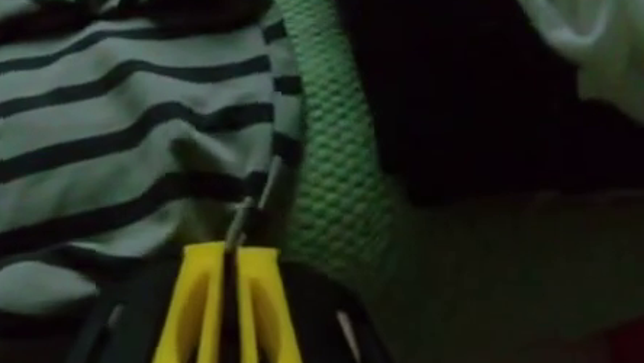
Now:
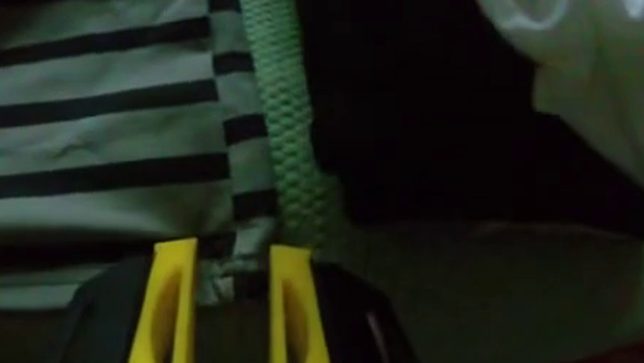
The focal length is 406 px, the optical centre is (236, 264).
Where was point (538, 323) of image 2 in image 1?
[594, 286]
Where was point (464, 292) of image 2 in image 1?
[521, 262]
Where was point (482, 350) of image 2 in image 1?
[541, 316]
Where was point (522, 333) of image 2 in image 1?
[579, 297]
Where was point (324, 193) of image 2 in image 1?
[382, 179]
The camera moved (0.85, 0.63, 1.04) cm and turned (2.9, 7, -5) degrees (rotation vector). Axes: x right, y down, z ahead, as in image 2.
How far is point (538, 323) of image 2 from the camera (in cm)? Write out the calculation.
Match in image 1: (594, 286)
Lens distortion: too large to triangulate
Depth ≈ 22.0 cm
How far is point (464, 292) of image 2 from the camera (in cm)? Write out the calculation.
Match in image 1: (521, 262)
Lens distortion: too large to triangulate
Depth ≈ 19.4 cm
